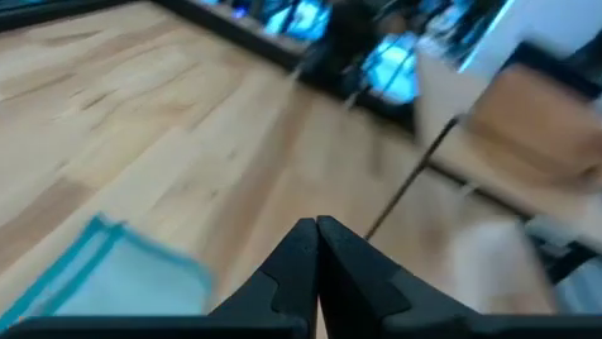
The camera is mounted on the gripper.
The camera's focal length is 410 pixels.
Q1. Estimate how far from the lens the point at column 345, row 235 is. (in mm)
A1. It's about 93 millimetres away.

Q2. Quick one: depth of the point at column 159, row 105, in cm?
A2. 47.3 centimetres or so.

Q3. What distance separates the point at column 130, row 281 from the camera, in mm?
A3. It's 259 millimetres away.

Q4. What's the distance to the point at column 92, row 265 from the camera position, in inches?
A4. Estimated at 10.2 inches.

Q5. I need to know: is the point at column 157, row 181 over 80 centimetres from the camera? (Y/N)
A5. N.

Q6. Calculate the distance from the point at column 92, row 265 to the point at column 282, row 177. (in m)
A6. About 0.244 metres apart.

